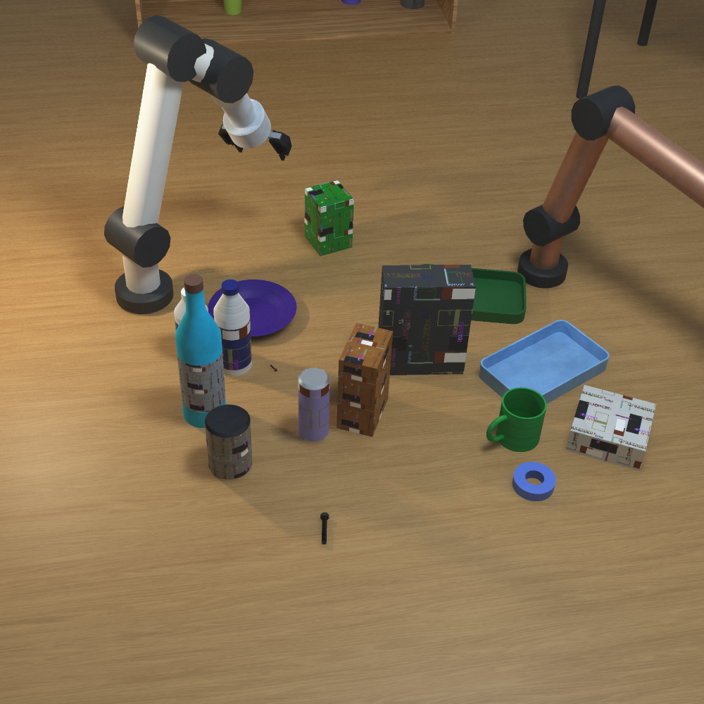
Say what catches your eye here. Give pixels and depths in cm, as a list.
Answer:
- can (229, 441): 172.3 cm

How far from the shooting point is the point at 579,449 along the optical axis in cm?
184.8

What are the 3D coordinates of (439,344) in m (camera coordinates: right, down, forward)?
(0.159, -0.013, 1.941)

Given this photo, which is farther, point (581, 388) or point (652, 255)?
point (652, 255)

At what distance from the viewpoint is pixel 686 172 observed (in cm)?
181.1

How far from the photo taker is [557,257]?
2.173 m

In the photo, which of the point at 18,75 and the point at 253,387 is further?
the point at 18,75

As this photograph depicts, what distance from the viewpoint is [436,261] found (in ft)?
7.370

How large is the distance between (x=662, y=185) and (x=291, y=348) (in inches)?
40.30

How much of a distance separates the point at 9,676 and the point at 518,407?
3.061 feet

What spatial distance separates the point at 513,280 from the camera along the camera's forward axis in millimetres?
2199

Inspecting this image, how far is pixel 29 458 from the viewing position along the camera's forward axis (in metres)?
1.810

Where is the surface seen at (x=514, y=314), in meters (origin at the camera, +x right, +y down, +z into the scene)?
(0.316, -0.073, 2.089)

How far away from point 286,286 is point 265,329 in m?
0.146

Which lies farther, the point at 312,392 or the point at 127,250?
the point at 127,250

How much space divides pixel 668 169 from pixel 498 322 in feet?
1.481

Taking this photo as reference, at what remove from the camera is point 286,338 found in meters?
2.053

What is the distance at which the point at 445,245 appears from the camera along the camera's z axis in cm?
228.9
